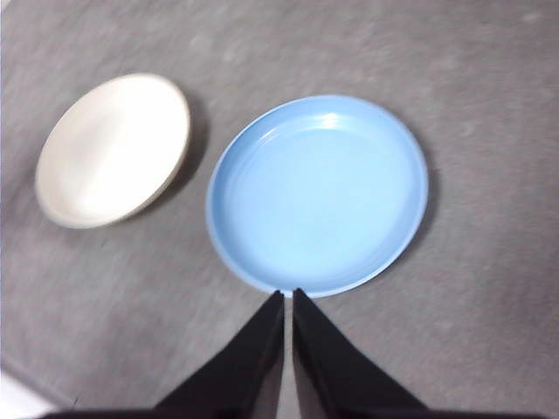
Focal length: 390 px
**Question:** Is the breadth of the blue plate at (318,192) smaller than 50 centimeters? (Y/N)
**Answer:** Y

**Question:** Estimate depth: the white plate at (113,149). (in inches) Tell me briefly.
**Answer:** From the viewpoint of this photo, the white plate at (113,149) is 18.8 inches away.

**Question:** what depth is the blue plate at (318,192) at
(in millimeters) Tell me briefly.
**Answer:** The camera is separated from the blue plate at (318,192) by 372 millimeters.

